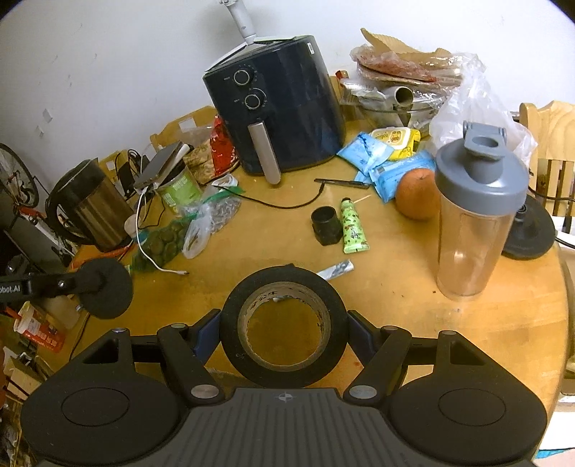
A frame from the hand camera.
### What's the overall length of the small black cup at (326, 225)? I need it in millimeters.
approx. 60 millimeters

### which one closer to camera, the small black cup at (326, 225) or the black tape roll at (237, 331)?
the black tape roll

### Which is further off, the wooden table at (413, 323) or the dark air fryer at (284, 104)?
the dark air fryer

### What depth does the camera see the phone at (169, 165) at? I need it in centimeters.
approx. 54.3 centimeters

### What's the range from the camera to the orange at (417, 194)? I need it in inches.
approx. 13.7 inches

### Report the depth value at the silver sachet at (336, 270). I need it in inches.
approx. 14.3 inches

